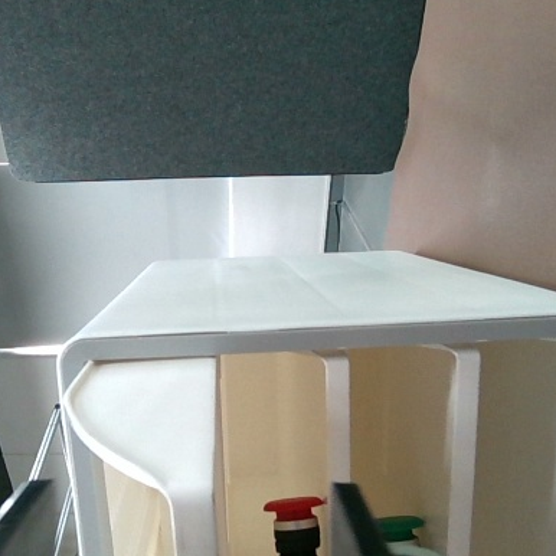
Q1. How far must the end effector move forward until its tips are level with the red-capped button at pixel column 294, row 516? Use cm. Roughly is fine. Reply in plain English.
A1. Ignoring sideways offset, the red-capped button at pixel column 294, row 516 is ahead of the fingertips along the gripper's pointing direction by 18cm.

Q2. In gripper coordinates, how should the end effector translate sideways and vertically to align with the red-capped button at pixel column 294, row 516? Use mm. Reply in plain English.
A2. The sideways and vertical offset from the gripper's axis to the red-capped button at pixel column 294, row 516 is 53mm right and 83mm down.

